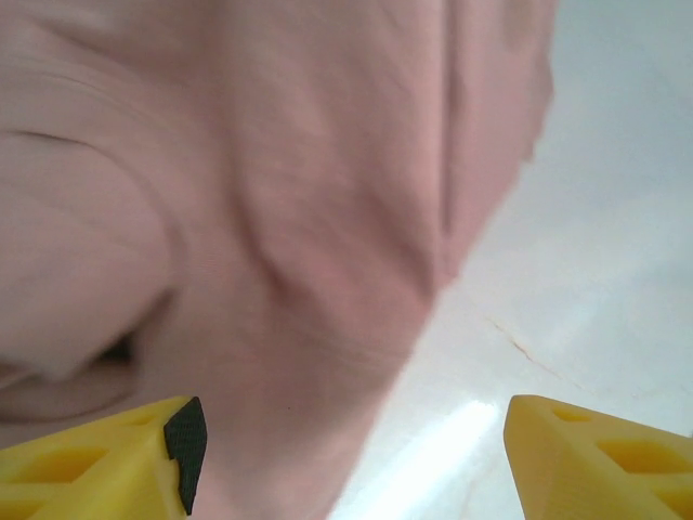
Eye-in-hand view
Input: Of the spot at pixel column 286, row 320 and the spot at pixel column 609, row 169, is the latter farther from the camera? Format: JSON
Output: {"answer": true}
Input: Checking: how far is the spot at pixel column 70, row 106 from my camera right now in inches? Format: JSON
Output: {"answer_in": 6.4}
Input: Estimate the distance between the camera and the spot at pixel column 2, row 415. I need it in inches. Format: JSON
Output: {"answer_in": 6.1}
Input: How far apart, point to point, are the spot at pixel column 109, row 132 and the spot at pixel column 286, row 320 in inches? Format: JSON
Output: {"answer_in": 4.1}
